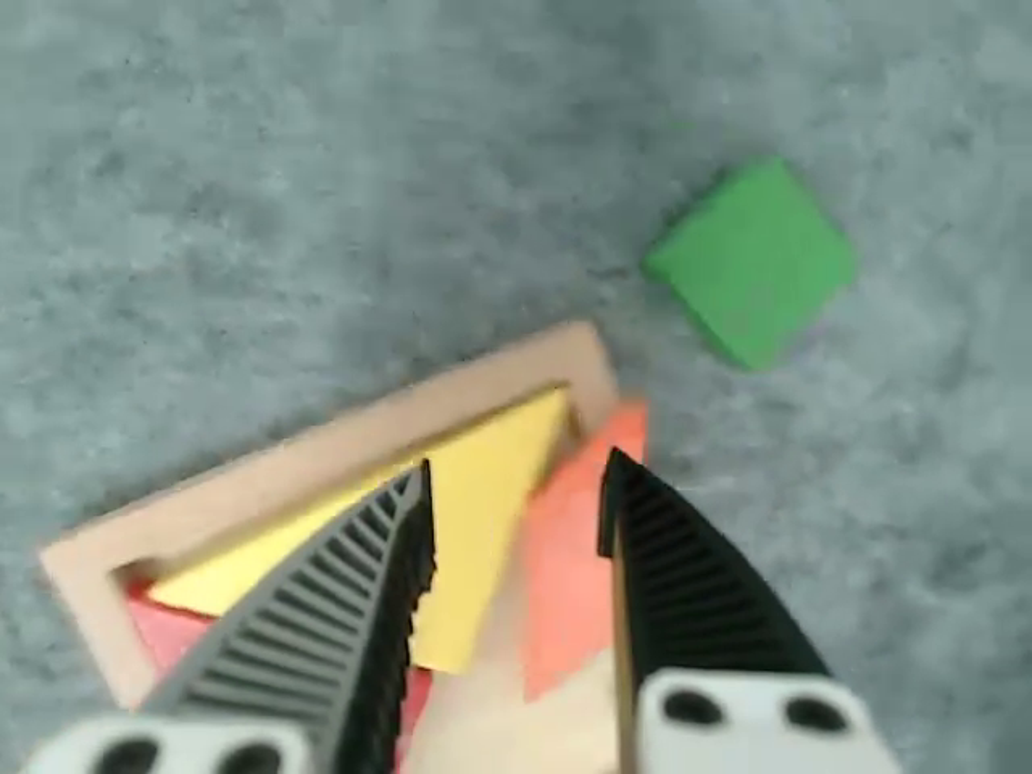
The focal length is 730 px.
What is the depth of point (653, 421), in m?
0.165
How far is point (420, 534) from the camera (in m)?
0.113
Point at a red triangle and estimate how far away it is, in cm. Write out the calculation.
Pixel: (568, 632)
Opposite edges: (550, 689), (593, 435)
Apparent span = sqrt((593 - 550)^2 + (689 - 435)^2) = 258 px
Physical span ≈ 5.5 cm
Depth = focal length * physical span / apparent span = 730 * 5.5 / 258 = 15.6 cm
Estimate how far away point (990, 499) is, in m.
0.180
